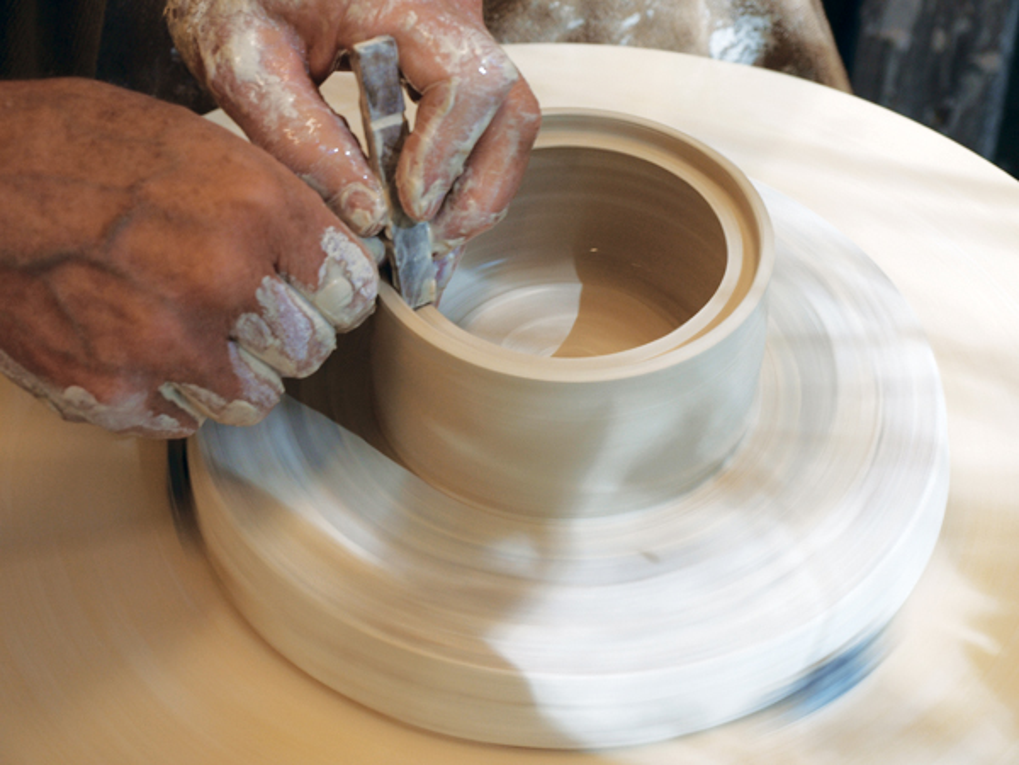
1. Please tell me the depth of the pottery wheel at column 615, row 575 as seen from the camera. Give it in mm.
Approximately 466 mm
2. Looking at this photo, what's the depth of pixel column 316, row 9? Give it in mm.
Approximately 511 mm
3. what is distance of pixel column 63, row 354 to the camera
Give it in mm.
Approximately 442 mm
4. How far does pixel column 542, row 602 lie from the point of view of this shot? Give it in mm.
Approximately 457 mm
